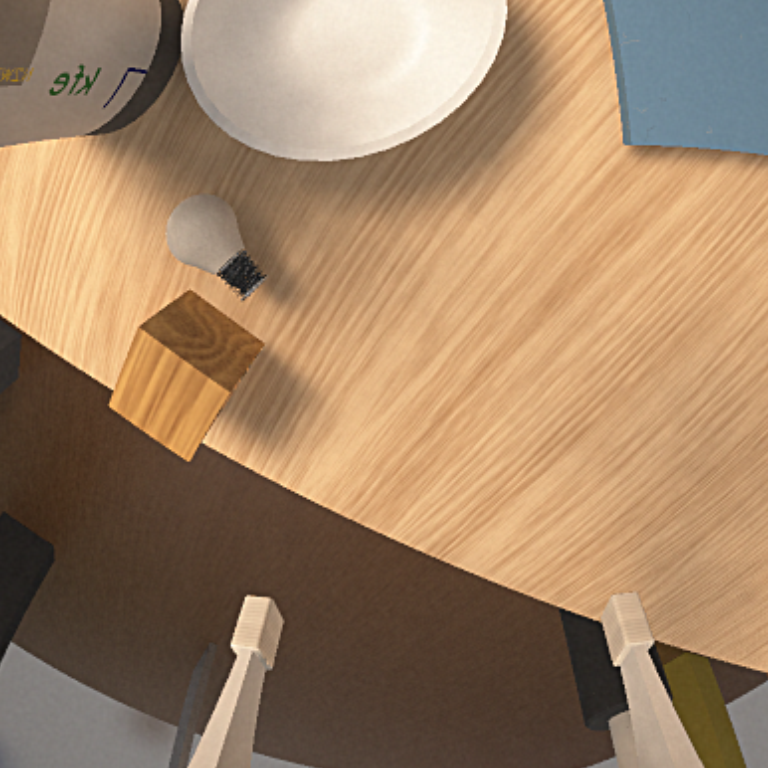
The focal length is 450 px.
(1) Is the bulb beyond where the jaws end up after a 2 cm advance along their pointing direction? Write 1 for yes and 0 for no.
Solution: 1
(2) Along the tool's pointing axis, how far past the tip is the bowl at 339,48? No need to be exact.
Solution: 6 cm
(3) Is the cube at 184,373 on the gripper's line, within 5 cm? Write 1 for yes and 0 for no.
Solution: 0
(4) Robot, how far forward along the gripper's pointing direction is the cube at 184,373 from your fingertips? No need to be exact.
Solution: 3 cm
